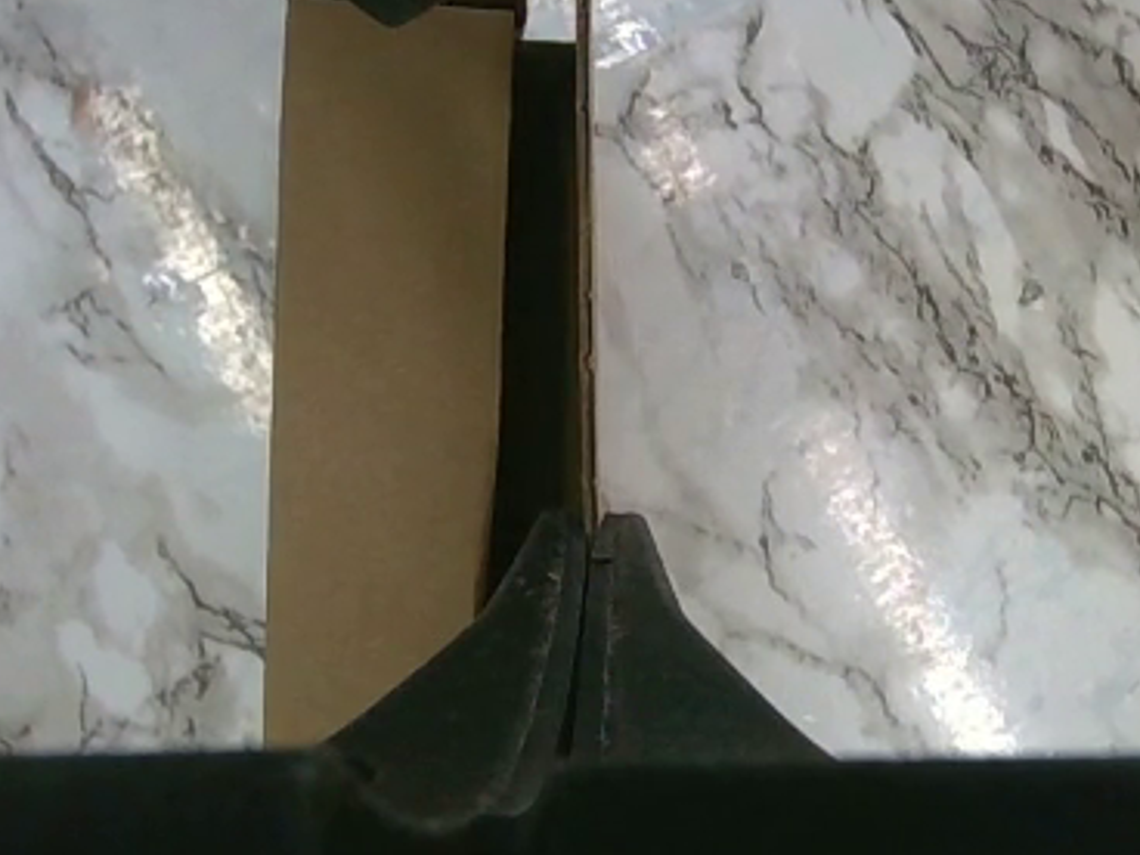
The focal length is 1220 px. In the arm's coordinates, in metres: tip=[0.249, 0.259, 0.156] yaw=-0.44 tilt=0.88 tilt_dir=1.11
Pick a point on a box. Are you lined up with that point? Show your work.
Box: pixel (435, 363)
Where the gripper would land if lowered vertically: (604, 467)
Gap right in the picture ~ -0.020 m
Gap up in the picture ~ 0.022 m
Picture right, in the arm's axes = (cos(yaw), sin(yaw)) = (cos(-0.44), sin(-0.44)) = (0.905, -0.426)
Picture up, in the arm's axes = (-sin(yaw), cos(yaw)) = (0.426, 0.905)
Move = gap right * picture right + gap up * picture up = -0.020 * (0.905, -0.426) + 0.022 * (0.426, 0.905) = (-0.009, 0.028) m
Goal = tip + move = (0.249, 0.259) + (-0.009, 0.028) = (0.240, 0.287) m
Distance to move = sqrt((-0.009)**2 + 0.028**2) = 0.029 m
Lined up (within 0.02 m)? 0.029 >= 0.02, so no
